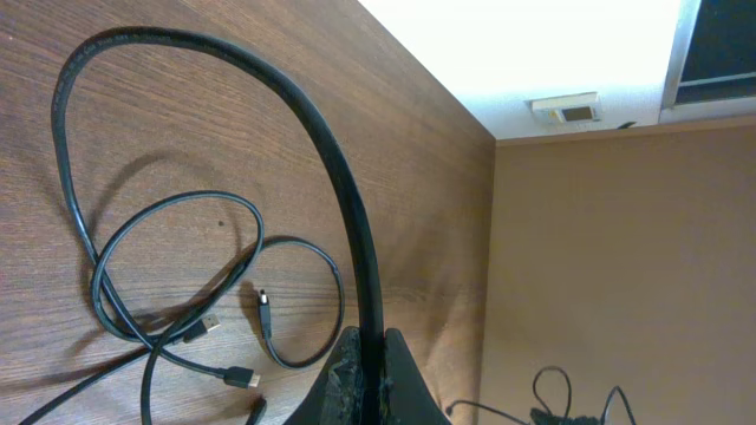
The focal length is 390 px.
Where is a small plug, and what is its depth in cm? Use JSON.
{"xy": [208, 324], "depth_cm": 34.4}
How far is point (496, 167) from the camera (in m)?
1.07
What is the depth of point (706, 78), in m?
0.81
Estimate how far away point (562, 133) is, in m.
0.97
